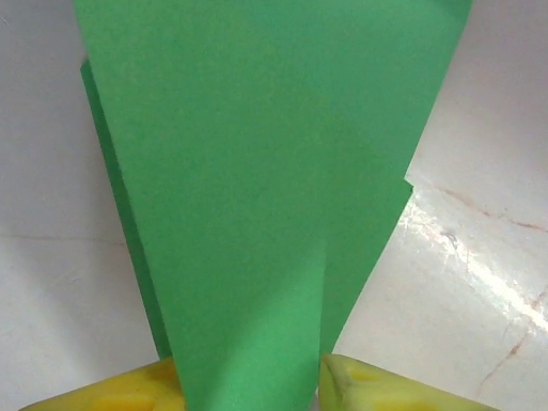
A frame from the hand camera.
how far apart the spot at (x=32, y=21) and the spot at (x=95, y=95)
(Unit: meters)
0.035 metres
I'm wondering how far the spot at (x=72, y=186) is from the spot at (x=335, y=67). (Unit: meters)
0.081 metres
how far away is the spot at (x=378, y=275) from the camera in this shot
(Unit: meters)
0.109 metres
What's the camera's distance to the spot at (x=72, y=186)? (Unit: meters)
0.111 metres
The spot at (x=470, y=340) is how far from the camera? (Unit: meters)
0.105 metres
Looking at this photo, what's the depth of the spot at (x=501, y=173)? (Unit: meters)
0.123 metres
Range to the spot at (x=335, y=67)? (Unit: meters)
0.123 metres
